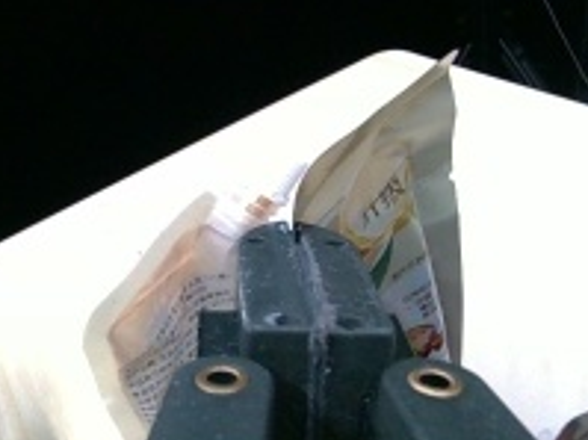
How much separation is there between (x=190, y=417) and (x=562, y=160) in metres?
0.451

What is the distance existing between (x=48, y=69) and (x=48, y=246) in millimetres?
624

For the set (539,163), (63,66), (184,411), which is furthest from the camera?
(63,66)

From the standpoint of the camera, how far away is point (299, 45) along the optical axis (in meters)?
1.278

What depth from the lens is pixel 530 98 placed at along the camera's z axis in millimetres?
542

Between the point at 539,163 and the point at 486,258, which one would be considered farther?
the point at 539,163

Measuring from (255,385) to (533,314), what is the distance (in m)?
0.321

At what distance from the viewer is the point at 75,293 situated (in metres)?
0.443

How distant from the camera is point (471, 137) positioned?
51.4cm

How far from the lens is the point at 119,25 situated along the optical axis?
1.060 meters

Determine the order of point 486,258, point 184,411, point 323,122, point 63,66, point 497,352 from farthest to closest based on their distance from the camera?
1. point 63,66
2. point 323,122
3. point 486,258
4. point 497,352
5. point 184,411

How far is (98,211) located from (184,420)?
0.486m

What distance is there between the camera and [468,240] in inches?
16.44

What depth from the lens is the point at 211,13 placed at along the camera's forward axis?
1144mm

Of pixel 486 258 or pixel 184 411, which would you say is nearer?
pixel 184 411

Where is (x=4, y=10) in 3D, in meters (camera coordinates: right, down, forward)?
(-0.447, -0.324, 0.951)

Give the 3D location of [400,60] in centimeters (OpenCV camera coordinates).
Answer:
(10.1, -15.4, 63.8)

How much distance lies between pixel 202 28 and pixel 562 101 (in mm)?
766

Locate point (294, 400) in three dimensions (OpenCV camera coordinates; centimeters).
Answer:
(0.0, 2.3, 8.1)

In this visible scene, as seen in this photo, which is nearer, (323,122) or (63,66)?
(323,122)

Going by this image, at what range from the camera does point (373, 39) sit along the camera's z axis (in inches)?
54.51

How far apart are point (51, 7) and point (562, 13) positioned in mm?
1040

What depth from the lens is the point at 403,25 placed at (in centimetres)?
141.6
